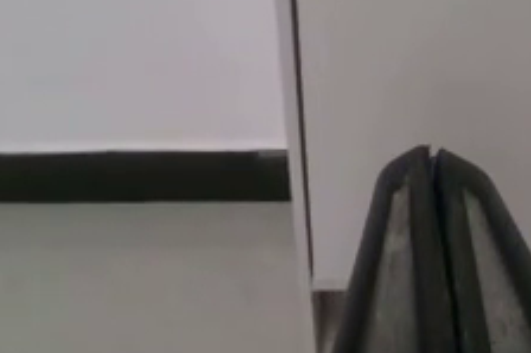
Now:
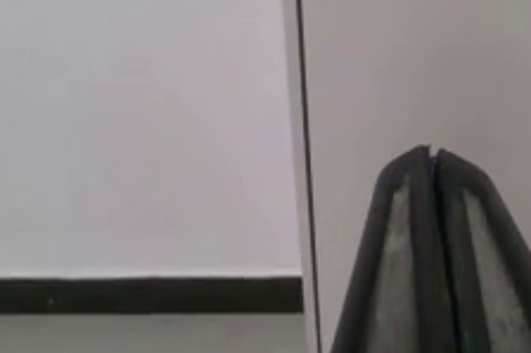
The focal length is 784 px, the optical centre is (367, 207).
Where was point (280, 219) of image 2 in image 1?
[260, 69]
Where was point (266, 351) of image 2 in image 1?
[244, 242]
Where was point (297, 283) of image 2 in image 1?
[281, 159]
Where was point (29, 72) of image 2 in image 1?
out of view
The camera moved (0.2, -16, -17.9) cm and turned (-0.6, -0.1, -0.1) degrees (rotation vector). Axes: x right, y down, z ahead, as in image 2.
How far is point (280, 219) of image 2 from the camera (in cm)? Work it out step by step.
Same point in image 1: (260, 69)
Lens distortion: small
With the camera's turn undone = (260, 69) rotated by (0.6, 0.1, 0.1) degrees = (261, 60)
Disparity in y = 60 − 219 = -159 px
Pixels from centre = 60 − 207 = -147 px
Depth = (focal length × move down − pixels from centre × move ahead) ÷ disparity = (784 × (-16) − (-147) × (-17.9)) ÷ (-159) = (-12544 − 2631.3) ÷ (-159) = -15175.3 ÷ (-159) = 95.4 cm
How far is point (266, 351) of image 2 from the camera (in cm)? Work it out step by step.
Same point in image 1: (244, 242)
Lens distortion: small
With the camera's turn undone = (244, 242) rotated by (0.6, 0.1, 0.1) degrees = (245, 234)
Disparity in y = 234 − 351 = -117 px
Pixels from centre = 234 − 207 = 27 px
Depth = (focal length × move down − pixels from centre × move ahead) ÷ disparity = (784 × (-16) − 27 × (-17.9)) ÷ (-117) = (-12544 − (-483.3)) ÷ (-117) = -12060.7 ÷ (-117) = 103.1 cm
